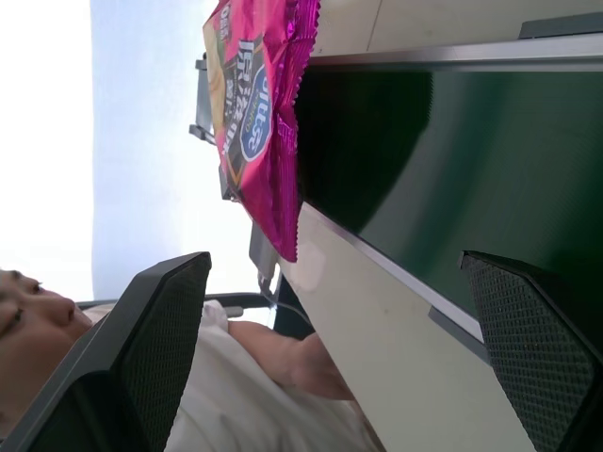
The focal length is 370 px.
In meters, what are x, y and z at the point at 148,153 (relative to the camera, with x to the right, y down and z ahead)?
(-0.343, -0.166, 0.827)

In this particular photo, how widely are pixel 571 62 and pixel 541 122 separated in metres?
0.02

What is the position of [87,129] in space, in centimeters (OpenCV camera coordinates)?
(-45.0, -20.8, 76.9)

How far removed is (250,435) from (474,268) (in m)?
0.49

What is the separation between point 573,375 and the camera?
60mm

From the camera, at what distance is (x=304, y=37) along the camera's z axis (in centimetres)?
14.4

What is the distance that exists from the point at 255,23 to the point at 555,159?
0.459ft

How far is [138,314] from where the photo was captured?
66 millimetres

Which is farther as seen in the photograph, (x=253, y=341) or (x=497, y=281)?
(x=253, y=341)

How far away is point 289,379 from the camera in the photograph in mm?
569

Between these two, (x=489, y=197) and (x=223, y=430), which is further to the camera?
(x=223, y=430)

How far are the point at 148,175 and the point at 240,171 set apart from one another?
0.72 m

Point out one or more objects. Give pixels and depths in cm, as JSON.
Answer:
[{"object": "pink crisp bag", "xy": [259, 112], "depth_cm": 17.6}]

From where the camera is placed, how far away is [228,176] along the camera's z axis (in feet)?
0.77

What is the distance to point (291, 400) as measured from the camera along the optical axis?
1.872ft

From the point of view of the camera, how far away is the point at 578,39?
3.79 inches

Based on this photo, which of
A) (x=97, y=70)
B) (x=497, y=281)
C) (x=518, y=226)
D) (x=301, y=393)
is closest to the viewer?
(x=497, y=281)

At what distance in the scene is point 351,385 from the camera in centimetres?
31.8
